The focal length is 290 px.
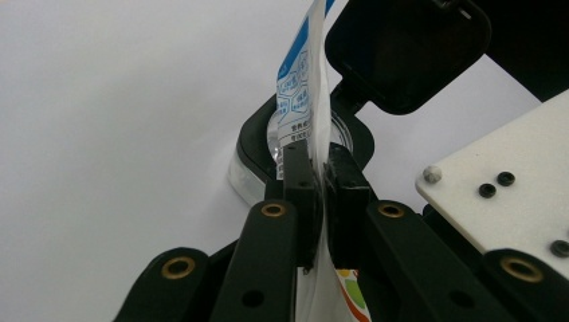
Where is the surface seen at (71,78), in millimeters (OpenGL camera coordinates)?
(-174, 68, -236)

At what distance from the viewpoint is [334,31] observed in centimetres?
18.1

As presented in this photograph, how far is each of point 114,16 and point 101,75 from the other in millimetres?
66

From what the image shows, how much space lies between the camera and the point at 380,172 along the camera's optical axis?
0.285 m

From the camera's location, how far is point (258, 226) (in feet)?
0.225

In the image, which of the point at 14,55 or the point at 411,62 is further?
the point at 14,55

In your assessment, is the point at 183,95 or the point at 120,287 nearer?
the point at 120,287

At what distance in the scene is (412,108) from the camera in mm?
180

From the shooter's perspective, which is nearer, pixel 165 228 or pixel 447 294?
pixel 447 294

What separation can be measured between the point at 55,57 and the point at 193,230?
184 millimetres

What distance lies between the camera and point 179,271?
6.0 centimetres

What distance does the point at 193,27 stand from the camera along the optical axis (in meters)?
0.285

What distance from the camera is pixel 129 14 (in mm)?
271

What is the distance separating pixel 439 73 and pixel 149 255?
22.1 centimetres

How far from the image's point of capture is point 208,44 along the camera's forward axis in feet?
0.927

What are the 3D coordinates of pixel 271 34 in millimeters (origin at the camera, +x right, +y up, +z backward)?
(-14, 135, -308)

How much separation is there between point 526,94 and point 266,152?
41.4cm

